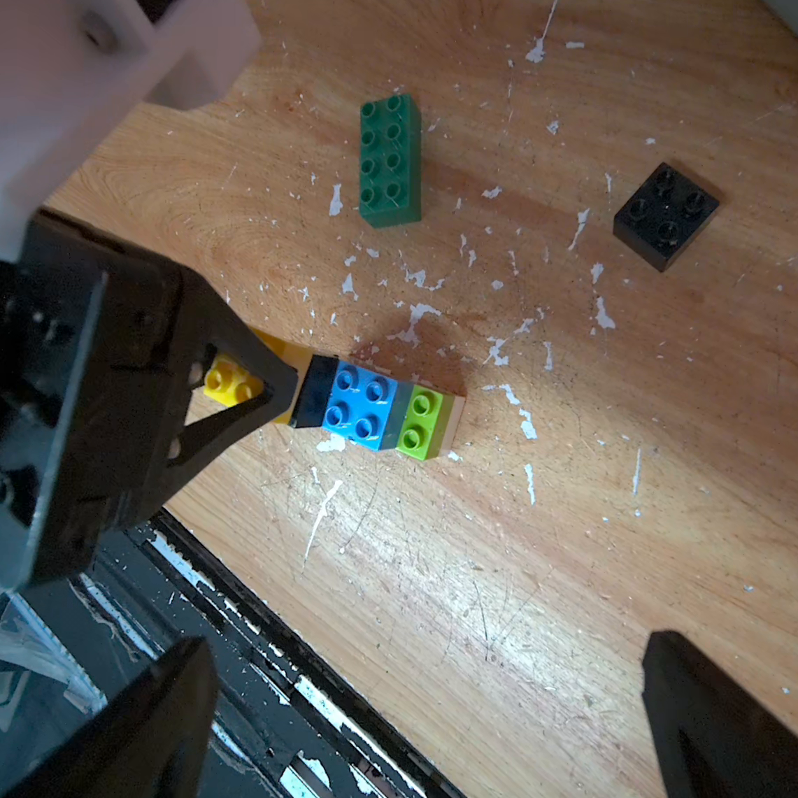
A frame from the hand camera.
> To bring the long dark green brick seen at <389, 159> into the middle of the view after focusing on the square black brick seen at <666, 214>, should I tell the operator to pan left or right?
left
> Which direction, right or left, should a viewer glance to move from the square black brick seen at <666, 214> over to the long dark green brick seen at <389, 159> in this picture?
left
